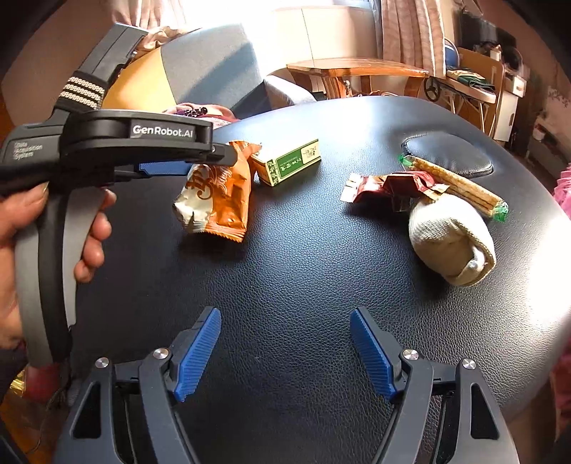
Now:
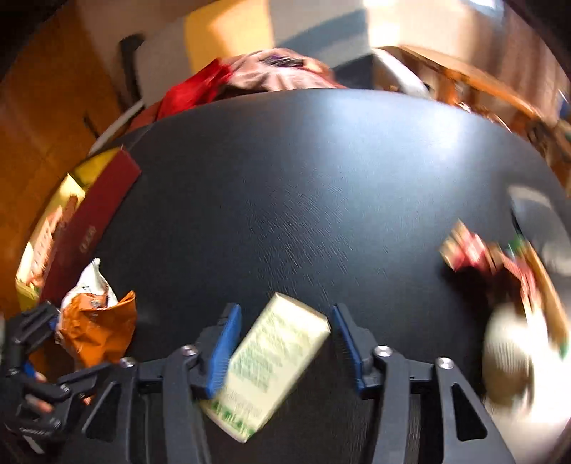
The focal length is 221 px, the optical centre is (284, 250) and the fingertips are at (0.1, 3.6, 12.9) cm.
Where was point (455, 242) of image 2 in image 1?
[351, 186]
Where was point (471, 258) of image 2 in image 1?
[370, 190]
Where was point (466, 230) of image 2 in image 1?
[358, 174]
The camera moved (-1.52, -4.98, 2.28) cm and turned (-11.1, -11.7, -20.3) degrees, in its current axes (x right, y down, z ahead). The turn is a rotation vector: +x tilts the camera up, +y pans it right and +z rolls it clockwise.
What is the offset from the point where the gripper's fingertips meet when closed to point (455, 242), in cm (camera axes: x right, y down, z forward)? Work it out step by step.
In image 1: (351, 186)
Lens distortion: large, but it has little effect on this depth
Corrected for the turn = (351, 186) rotated by (11.1, 11.7, 20.3) degrees = (441, 170)
Parallax in y = 170 − 242 = -72 px
Pixels from centre = 170 − 250 = -80 px
Depth = (focal length × move down − pixels from centre × move ahead) ÷ parallax = (221 × (-4.98) − (-80) × 2.28) ÷ (-72) = (-1100.58 − (-182.4)) ÷ (-72) = -918.18 ÷ (-72) = 12.8 cm
Right of the camera ≈ 12.8 cm
Down from the camera ≈ -0.6 cm
Offset = (right, down, depth) − fingertips = (12.8, -0.6, 12.8) − (0.1, 3.6, 12.9) = (12.7, -4.2, -0.1) cm
Would the fingertips close on that exact spot? no
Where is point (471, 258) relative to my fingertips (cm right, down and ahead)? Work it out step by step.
In image 1: (370, 190)
Lens distortion: too large to triangulate
Depth by eye ≈ 11.1 cm
Right of the camera ≈ 12.9 cm
Down from the camera ≈ 0.6 cm
Offset = (right, down, depth) − fingertips = (12.9, 0.6, 11.1) − (0.1, 3.6, 12.9) = (12.8, -3.0, -1.8) cm
Would the fingertips close on that exact spot? no
